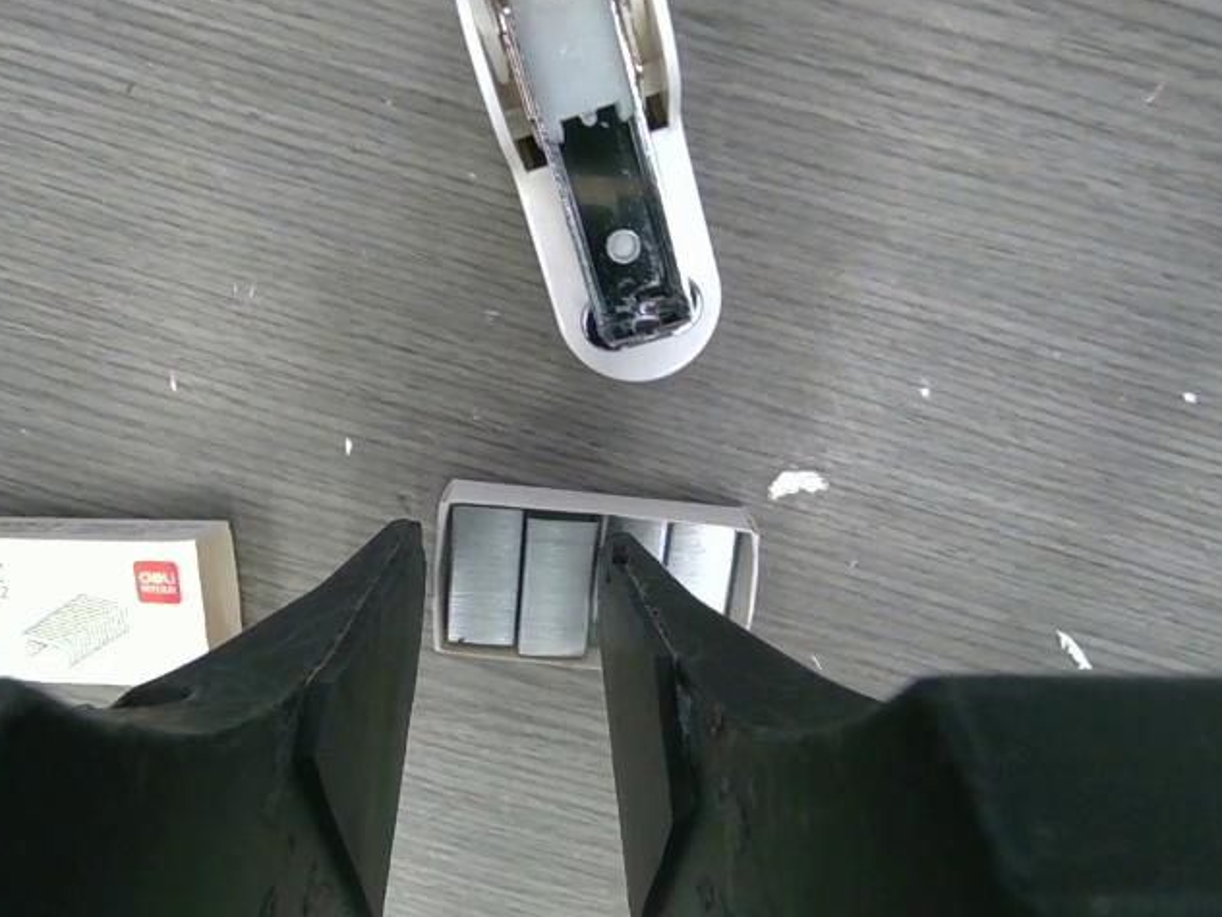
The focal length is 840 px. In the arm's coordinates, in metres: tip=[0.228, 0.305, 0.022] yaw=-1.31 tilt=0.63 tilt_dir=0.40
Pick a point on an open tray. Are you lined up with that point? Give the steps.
Open tray: at (592, 505)
Spot straight below the gripper: (507, 550)
Offset right in the picture ≈ 0.015 m
Offset up in the picture ≈ 0.007 m
Picture right, in the arm's axes = (cos(yaw), sin(yaw)) = (cos(-1.31), sin(-1.31)) = (0.258, -0.966)
Picture up, in the arm's axes = (-sin(yaw), cos(yaw)) = (0.966, 0.258)
Move = offset right × picture right + offset up × picture up = 0.015 × (0.258, -0.966) + 0.007 × (0.966, 0.258) = (0.011, -0.013) m
Target = tip + move = (0.228, 0.305) + (0.011, -0.013) = (0.239, 0.292) m
Distance to move = √(0.011² + (-0.013)²) = 0.017 m
Lined up (within 0.02 m)? 0.017 < 0.02, so yes
